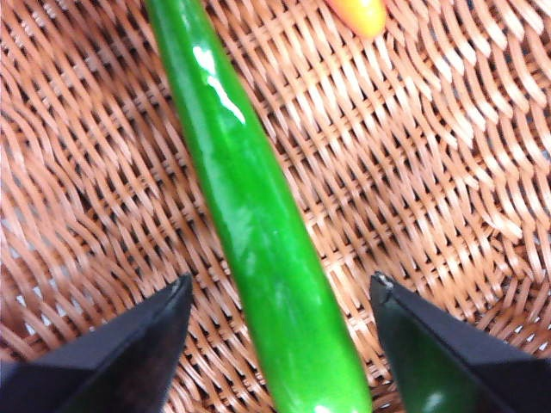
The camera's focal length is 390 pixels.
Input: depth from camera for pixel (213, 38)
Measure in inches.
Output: 4.9
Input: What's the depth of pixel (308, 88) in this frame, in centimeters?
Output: 15.6
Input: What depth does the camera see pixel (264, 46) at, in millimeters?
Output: 155
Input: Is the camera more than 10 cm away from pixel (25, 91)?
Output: yes
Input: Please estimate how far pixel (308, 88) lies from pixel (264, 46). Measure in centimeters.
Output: 2.4
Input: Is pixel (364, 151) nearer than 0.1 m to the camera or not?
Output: no
